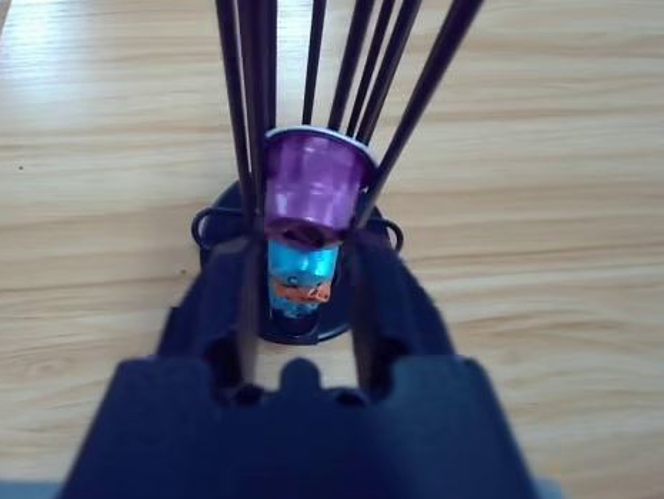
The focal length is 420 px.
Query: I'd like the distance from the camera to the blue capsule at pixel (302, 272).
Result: 13 centimetres
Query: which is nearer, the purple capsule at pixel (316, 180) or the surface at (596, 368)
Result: The purple capsule at pixel (316, 180)
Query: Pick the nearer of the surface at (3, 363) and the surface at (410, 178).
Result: The surface at (3, 363)
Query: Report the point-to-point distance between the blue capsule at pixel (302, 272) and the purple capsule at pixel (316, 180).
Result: 4 centimetres
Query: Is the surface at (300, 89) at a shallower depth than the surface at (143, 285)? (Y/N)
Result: N
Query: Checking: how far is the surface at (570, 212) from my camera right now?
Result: 29 centimetres
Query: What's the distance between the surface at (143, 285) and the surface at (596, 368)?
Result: 26 centimetres
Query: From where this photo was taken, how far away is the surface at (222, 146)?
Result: 27 centimetres
